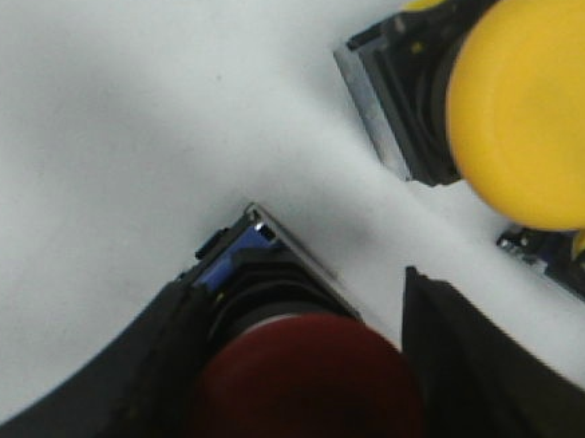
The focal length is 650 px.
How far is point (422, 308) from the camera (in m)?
0.119
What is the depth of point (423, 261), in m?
0.181
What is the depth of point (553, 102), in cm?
9.6
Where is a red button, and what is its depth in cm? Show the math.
Pixel: (305, 418)
Edges: (186, 419), (422, 419)
Span in the image = 422 − 186 = 236 px
Physical span ≈ 3.6 cm
Distance = focal length × physical span ÷ span in the image = 650 × 3.6 ÷ 236 = 9.9 cm
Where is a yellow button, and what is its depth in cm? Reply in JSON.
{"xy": [570, 91], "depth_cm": 9.6}
